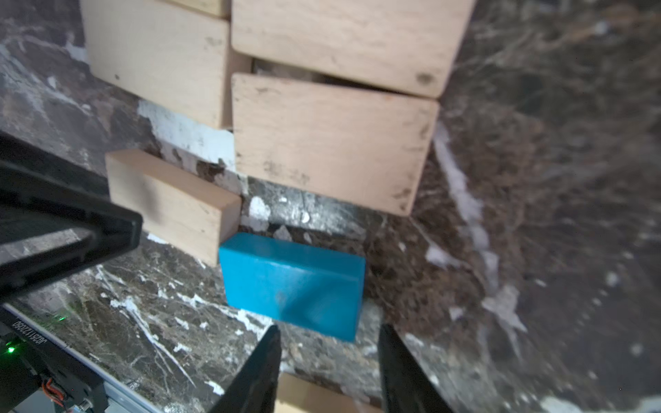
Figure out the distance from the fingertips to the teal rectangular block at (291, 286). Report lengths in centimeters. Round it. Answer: 3 centimeters from the fingertips.
